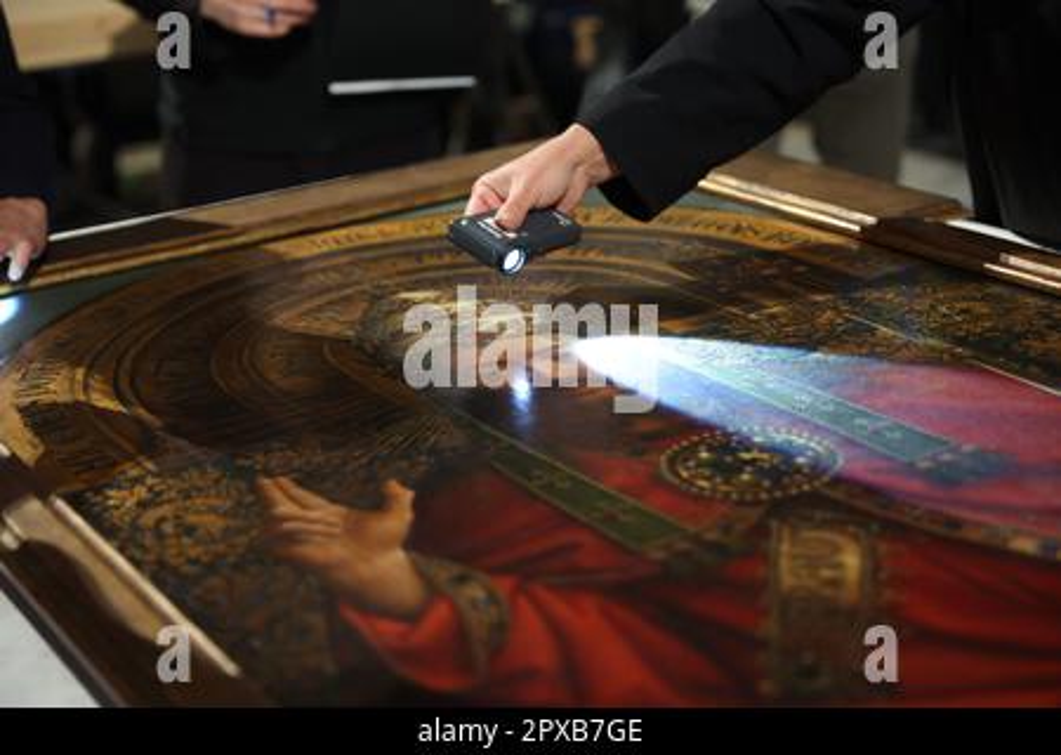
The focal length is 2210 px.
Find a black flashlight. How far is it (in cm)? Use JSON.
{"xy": [515, 241], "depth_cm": 154.9}
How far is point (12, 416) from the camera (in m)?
1.447
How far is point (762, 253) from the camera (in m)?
1.711
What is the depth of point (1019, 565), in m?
1.273
